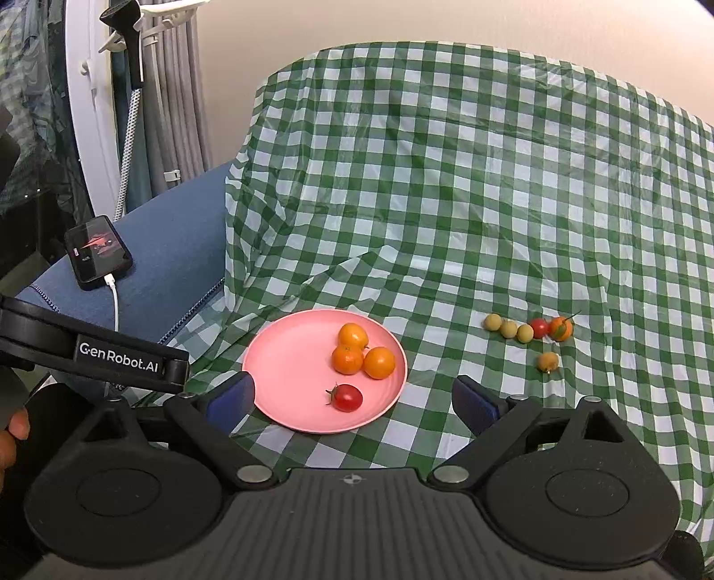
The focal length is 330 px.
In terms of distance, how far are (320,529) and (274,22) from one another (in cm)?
108.0

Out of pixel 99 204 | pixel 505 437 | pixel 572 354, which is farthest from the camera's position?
pixel 99 204

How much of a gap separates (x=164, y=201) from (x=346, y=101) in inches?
16.85

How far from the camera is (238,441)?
325 mm

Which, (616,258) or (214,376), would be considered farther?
(616,258)

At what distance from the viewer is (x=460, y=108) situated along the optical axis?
1.894 ft

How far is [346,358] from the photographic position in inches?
15.55

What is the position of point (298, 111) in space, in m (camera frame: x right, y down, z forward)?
(-0.120, -0.403, 0.634)

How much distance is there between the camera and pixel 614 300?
46.5cm

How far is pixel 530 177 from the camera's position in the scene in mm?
564

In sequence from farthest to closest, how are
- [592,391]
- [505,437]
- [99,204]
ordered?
[99,204], [592,391], [505,437]

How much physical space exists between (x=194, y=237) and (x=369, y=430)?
1.168 feet

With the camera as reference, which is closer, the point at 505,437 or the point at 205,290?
the point at 505,437

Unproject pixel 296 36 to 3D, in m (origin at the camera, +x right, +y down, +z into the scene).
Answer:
(-0.161, -0.734, 0.710)

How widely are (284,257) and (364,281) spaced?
0.156 metres

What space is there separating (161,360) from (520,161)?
2.227 feet

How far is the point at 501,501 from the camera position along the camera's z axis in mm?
46

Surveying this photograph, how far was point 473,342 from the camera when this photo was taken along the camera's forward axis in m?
0.453

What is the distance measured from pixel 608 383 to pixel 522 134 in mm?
496

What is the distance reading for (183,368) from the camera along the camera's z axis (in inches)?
4.89

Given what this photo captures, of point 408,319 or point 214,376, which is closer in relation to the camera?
point 214,376

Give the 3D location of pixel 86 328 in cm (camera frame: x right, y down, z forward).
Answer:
(-9.5, 1.1, 9.0)

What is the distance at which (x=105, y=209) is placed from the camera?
90.3cm
